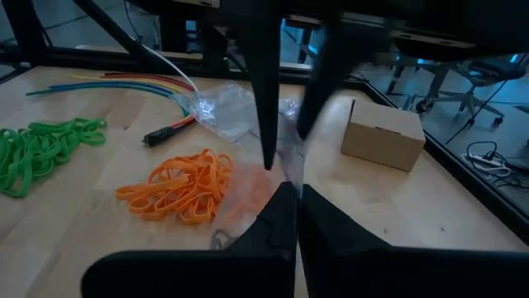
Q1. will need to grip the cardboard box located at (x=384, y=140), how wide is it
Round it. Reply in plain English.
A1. I'd say 10 cm.

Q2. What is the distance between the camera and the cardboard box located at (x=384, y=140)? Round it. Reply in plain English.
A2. Its depth is about 37 cm.

